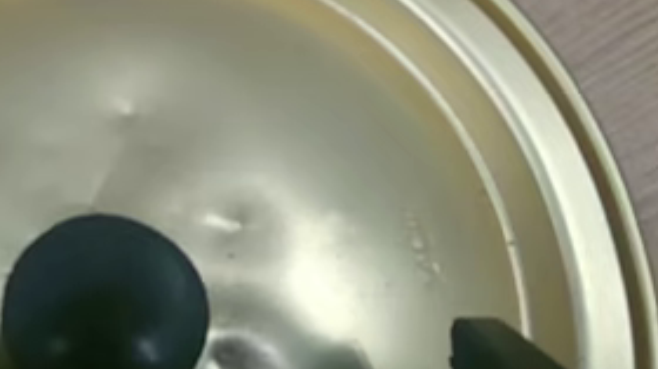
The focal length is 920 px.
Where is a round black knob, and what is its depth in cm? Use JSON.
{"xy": [106, 316], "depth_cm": 10.7}
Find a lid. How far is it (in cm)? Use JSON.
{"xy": [301, 156], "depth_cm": 14.7}
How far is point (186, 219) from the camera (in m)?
0.139
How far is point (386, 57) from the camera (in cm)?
15.8
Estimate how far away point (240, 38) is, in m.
0.154
